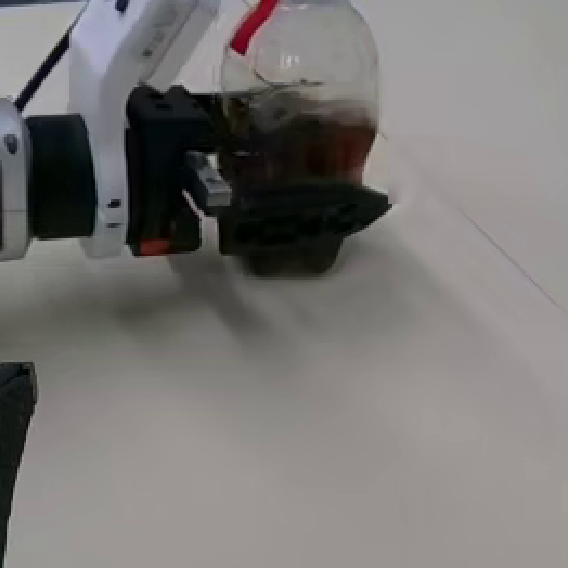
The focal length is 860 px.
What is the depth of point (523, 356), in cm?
36.5
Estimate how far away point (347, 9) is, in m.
0.35
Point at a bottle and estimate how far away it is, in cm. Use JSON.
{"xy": [300, 68], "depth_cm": 34.8}
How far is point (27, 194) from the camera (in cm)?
30.8
